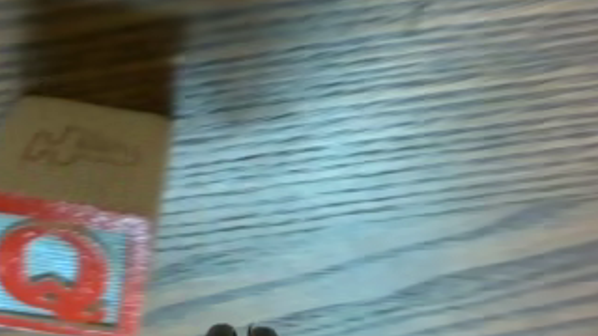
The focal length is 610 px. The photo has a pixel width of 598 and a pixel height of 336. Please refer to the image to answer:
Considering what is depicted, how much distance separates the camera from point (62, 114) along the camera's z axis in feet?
0.349

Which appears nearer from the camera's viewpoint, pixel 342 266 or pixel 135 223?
pixel 135 223

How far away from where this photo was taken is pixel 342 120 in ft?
0.387

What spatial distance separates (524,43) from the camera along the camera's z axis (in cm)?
11.2

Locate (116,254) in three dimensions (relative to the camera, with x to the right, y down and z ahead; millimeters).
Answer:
(-29, 14, 94)

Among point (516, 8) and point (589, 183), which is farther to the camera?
point (589, 183)

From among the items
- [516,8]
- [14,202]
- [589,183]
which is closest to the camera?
[14,202]

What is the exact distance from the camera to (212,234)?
0.131 meters

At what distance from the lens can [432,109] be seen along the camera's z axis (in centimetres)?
11.8

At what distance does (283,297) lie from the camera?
14.2cm

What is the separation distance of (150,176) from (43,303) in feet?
0.090

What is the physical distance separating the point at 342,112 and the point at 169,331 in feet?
0.231

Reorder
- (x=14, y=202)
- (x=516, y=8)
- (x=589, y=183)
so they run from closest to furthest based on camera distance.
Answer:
(x=14, y=202) → (x=516, y=8) → (x=589, y=183)

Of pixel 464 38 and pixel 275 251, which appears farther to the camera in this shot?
pixel 275 251

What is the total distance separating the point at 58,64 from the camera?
0.107 m

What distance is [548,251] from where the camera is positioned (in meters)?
0.140

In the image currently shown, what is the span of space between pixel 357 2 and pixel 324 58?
0.012 metres

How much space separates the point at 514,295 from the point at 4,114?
0.389 feet

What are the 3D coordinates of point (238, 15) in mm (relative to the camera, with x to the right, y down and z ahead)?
(-11, -27, 105)

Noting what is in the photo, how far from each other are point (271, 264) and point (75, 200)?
5.7 centimetres

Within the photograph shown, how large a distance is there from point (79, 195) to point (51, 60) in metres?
0.031

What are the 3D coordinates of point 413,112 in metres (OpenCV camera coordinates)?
(0.022, -0.011, 0.118)

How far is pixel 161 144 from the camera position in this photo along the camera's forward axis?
10.7 cm
